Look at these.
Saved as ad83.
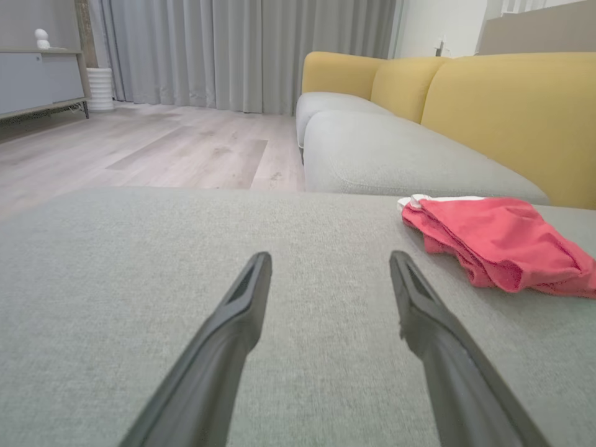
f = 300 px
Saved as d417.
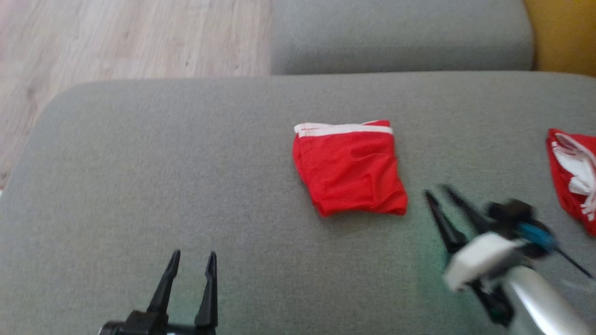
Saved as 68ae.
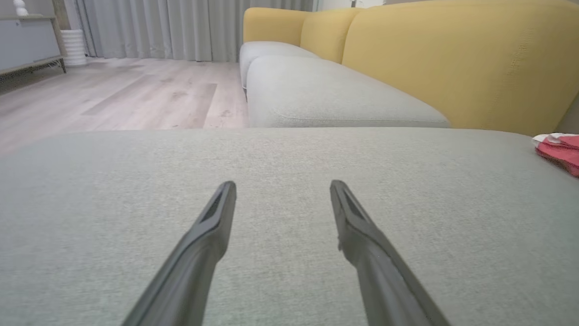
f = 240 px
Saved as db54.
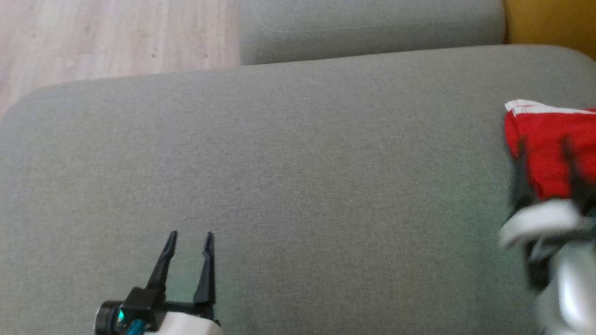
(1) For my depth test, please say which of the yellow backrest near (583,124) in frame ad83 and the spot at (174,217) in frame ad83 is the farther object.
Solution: yellow backrest near (583,124) in frame ad83
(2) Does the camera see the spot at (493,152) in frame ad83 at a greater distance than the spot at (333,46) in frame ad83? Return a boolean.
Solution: false
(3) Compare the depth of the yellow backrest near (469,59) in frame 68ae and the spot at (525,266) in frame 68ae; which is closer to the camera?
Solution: spot at (525,266) in frame 68ae
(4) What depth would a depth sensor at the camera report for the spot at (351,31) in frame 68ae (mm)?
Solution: 1497
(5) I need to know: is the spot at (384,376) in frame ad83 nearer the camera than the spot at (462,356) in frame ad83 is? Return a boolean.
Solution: false
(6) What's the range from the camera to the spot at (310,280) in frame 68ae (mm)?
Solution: 171
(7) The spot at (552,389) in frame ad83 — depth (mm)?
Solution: 173
